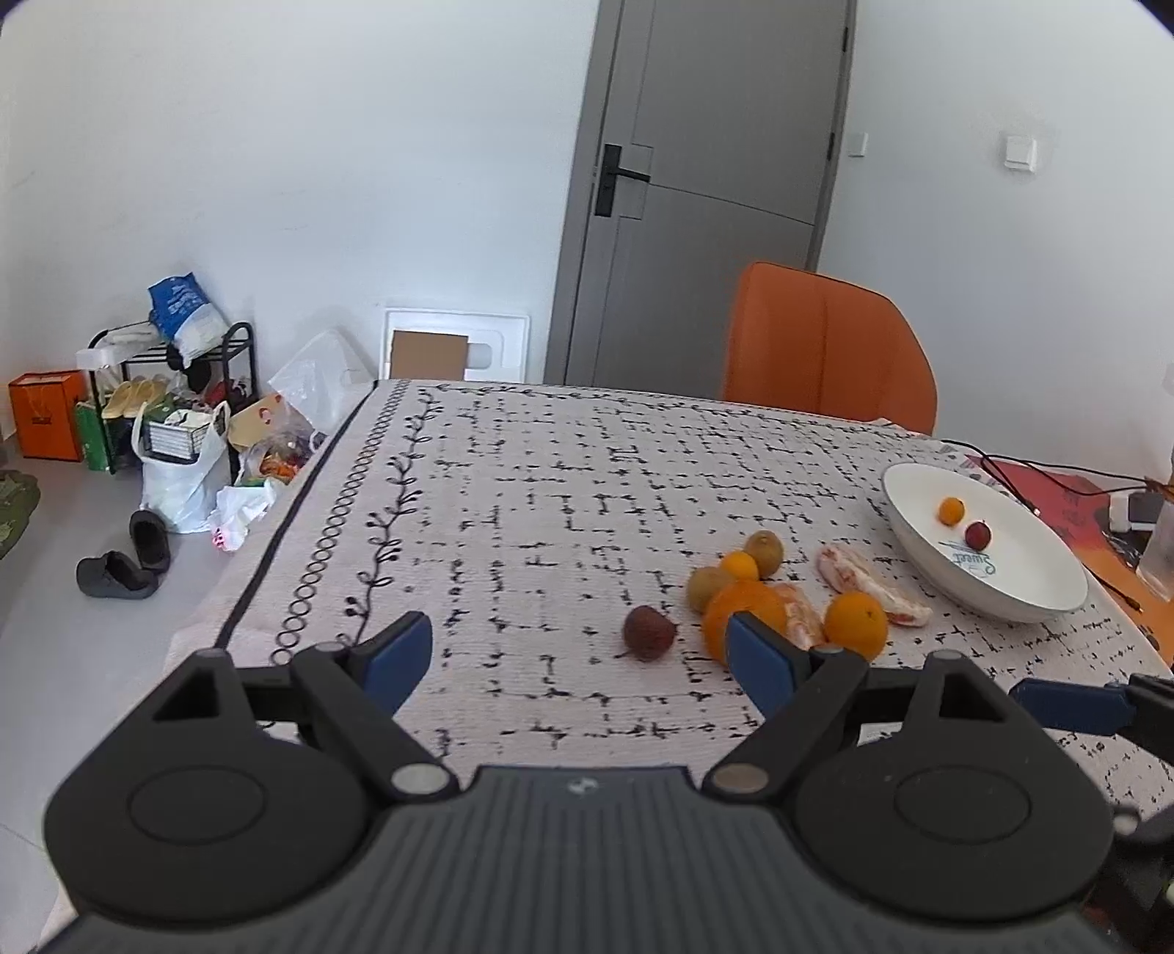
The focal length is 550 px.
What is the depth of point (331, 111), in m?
1.247
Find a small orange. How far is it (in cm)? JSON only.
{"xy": [853, 621], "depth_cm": 24.3}
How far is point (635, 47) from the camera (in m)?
1.263
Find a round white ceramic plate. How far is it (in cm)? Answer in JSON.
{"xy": [1025, 577], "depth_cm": 34.0}
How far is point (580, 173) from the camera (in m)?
1.460
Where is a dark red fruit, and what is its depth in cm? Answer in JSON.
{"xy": [650, 630], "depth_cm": 24.1}
